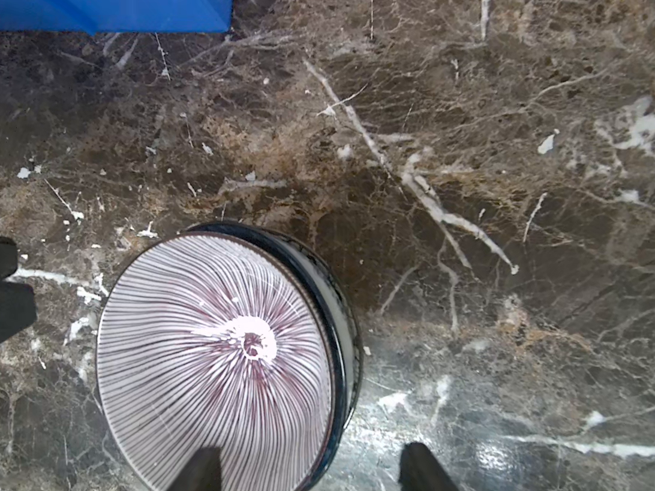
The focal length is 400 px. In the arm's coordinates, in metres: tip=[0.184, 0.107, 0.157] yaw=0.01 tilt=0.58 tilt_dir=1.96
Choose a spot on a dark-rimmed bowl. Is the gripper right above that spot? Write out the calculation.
Dark-rimmed bowl: pixel (337, 311)
Spot straight below the gripper: (344, 391)
Error right in the picture ≈ -0.005 m
Error up in the picture ≈ 0.026 m
Picture right, in the arm's axes = (cos(yaw), sin(yaw)) = (cos(0.01), sin(0.01)) = (1.000, 0.010)
Picture up, in the arm's axes = (-sin(yaw), cos(yaw)) = (-0.010, 1.000)
Move = error right · picture right + error up · picture up = -0.005 · (1.000, 0.010) + 0.026 · (-0.010, 1.000) = (-0.005, 0.026) m
Goal = tip + move = (0.184, 0.107) + (-0.005, 0.026) = (0.179, 0.133) m
Length of the move = √((-0.005)² + 0.026²) = 0.026 m
Lined up (within 0.02 m)? 0.026 ≥ 0.02, so no
